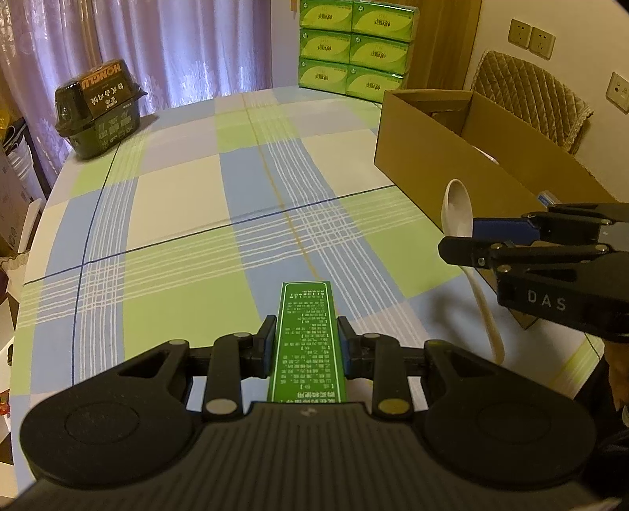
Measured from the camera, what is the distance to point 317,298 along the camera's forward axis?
0.153 m

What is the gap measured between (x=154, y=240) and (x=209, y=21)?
130.4 cm

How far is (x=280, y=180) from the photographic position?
41.2 centimetres

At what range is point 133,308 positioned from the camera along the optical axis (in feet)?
0.888

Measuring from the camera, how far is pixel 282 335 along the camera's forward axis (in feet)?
0.416

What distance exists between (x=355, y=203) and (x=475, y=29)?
0.921 meters

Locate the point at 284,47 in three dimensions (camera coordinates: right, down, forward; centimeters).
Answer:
(-12.9, -92.0, 107.0)

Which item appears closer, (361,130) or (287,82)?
(361,130)

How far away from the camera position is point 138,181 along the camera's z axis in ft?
1.337

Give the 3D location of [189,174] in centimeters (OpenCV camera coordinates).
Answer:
(-19.5, -12.6, 41.9)

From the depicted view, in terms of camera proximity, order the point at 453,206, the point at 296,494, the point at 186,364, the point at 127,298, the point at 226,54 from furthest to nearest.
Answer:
the point at 226,54 > the point at 127,298 > the point at 453,206 > the point at 186,364 > the point at 296,494

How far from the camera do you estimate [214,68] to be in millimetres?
1208

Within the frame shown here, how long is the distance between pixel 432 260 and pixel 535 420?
0.299 meters

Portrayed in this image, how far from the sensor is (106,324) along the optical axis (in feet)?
0.835

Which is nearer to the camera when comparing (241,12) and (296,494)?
(296,494)

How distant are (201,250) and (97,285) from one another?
0.142 metres

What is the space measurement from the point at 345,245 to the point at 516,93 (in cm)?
80.5

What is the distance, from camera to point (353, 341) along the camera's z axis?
0.367 feet

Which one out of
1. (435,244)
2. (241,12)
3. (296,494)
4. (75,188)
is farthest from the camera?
(241,12)

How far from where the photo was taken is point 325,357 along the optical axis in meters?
0.114

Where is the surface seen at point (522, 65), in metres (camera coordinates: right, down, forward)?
(0.627, -0.562, 0.576)

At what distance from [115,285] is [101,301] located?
26mm

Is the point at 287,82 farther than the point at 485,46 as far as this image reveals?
Yes
